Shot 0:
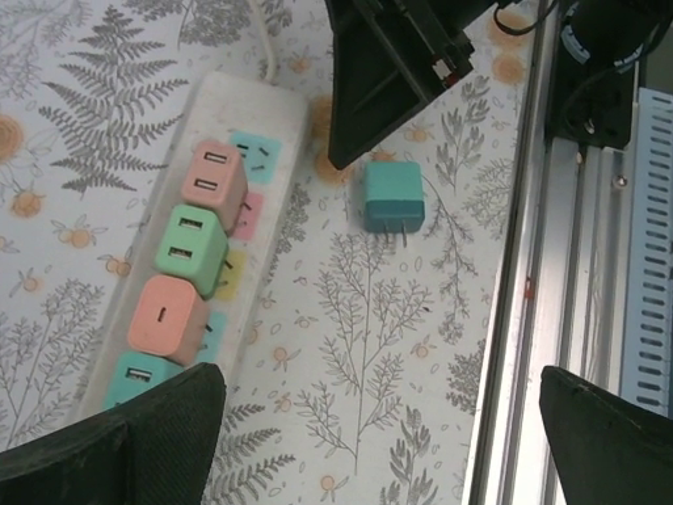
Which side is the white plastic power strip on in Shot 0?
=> left
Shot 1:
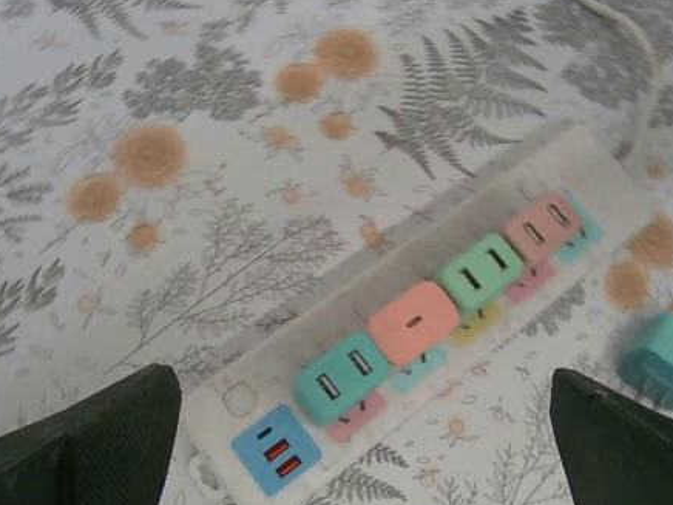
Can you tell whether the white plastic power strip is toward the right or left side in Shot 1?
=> right
